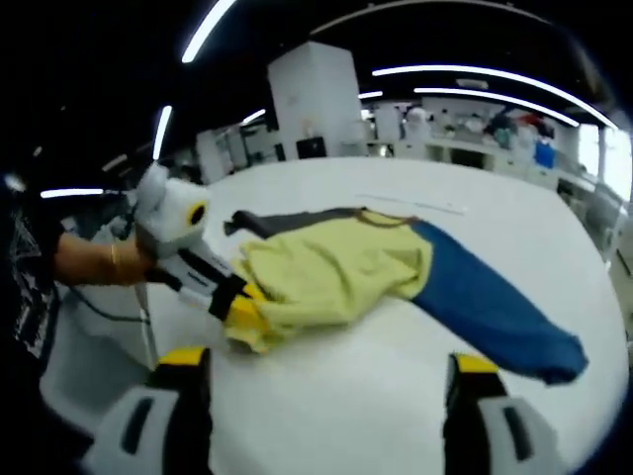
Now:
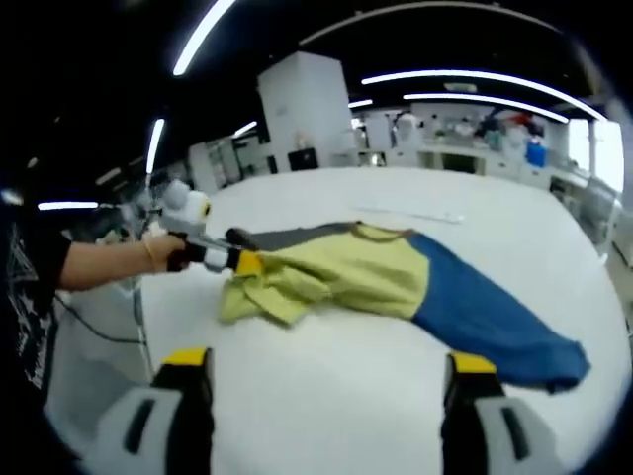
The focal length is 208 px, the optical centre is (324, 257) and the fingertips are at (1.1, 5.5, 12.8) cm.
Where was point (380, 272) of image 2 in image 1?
[383, 256]
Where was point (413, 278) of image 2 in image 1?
[416, 263]
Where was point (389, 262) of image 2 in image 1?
[392, 247]
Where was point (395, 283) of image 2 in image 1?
[398, 267]
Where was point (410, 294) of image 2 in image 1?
[413, 277]
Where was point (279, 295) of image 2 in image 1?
[283, 277]
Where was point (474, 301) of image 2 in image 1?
[475, 287]
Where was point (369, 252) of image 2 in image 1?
[373, 237]
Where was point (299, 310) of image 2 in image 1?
[303, 292]
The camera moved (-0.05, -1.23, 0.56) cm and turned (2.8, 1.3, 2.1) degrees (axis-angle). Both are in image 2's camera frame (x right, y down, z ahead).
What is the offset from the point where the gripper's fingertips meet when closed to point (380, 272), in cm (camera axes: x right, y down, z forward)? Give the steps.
Match in image 1: (383, 256)
Lens distortion: small
Without the rotation = (383, 256) rotated by (-2.8, -1.3, -2.1) degrees = (378, 264)
Parallax in y = 264 - 272 = -8 px, too small to triangulate
Depth: about 27.0 cm
Right of the camera: about 7.4 cm
Down from the camera: about 2.1 cm
Offset = (right, down, depth) - fingertips = (7.4, 2.1, 27.0) - (1.1, 5.5, 12.8) = (6.3, -3.4, 14.2) cm
Would closing now pinch that exact spot? no
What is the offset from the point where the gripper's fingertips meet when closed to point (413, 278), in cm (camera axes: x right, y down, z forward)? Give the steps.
Match in image 1: (416, 263)
Lens distortion: small
Without the rotation = (416, 263) rotated by (-2.8, -1.3, -2.1) degrees = (411, 270)
Parallax in y = 270 - 278 = -8 px, too small to triangulate
Depth: about 25.5 cm
Right of the camera: about 11.7 cm
Down from the camera: about 2.8 cm
Offset = (right, down, depth) - fingertips = (11.7, 2.8, 25.5) - (1.1, 5.5, 12.8) = (10.6, -2.7, 12.7) cm
Would closing now pinch that exact spot? no
